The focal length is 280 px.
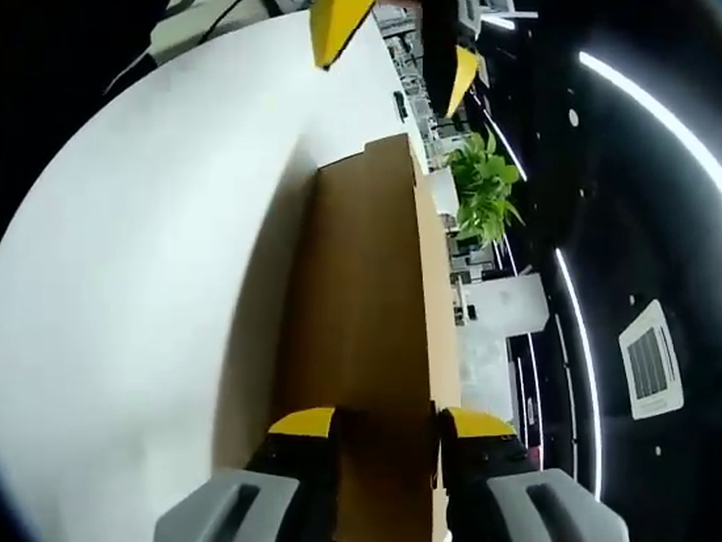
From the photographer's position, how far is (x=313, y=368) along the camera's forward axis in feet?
0.47

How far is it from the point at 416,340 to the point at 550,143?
485.2 cm

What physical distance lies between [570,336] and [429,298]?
523.5 centimetres

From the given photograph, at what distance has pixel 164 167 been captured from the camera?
104mm

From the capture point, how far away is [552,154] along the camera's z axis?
11.101ft

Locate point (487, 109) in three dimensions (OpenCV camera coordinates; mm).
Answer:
(2874, -3848, 5186)

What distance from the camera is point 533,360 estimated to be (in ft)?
15.68

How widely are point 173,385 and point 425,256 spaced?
0.493 feet

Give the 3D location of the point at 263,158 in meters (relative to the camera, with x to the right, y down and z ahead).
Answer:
(-0.071, -0.082, 0.180)

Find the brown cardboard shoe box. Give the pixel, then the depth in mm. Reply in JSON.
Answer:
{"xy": [360, 294], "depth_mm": 152}

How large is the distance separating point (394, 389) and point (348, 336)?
3.9 cm

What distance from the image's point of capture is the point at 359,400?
11.9cm

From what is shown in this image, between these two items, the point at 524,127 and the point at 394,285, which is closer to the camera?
the point at 394,285

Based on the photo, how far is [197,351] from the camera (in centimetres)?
10.9

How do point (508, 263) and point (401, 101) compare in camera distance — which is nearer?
point (401, 101)

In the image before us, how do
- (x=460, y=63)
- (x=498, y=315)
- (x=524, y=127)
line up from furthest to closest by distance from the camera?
(x=498, y=315) > (x=524, y=127) > (x=460, y=63)

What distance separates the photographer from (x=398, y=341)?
0.13 metres

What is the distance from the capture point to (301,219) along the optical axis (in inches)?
8.52

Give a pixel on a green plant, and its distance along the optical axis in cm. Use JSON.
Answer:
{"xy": [481, 183], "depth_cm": 74.8}

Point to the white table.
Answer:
(137, 294)
